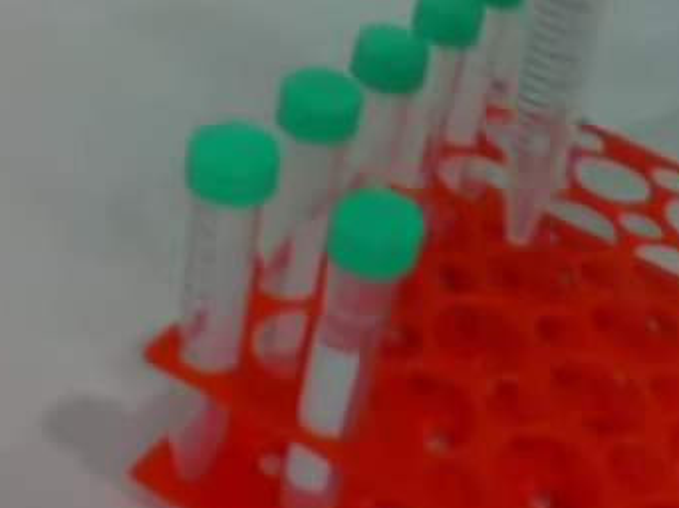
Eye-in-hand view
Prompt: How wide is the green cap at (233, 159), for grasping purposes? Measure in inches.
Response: 0.8 in

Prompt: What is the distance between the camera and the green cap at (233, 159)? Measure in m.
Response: 0.265 m

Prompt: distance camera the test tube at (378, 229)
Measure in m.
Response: 0.259 m

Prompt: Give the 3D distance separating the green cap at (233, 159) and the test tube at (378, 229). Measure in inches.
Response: 1.4 in

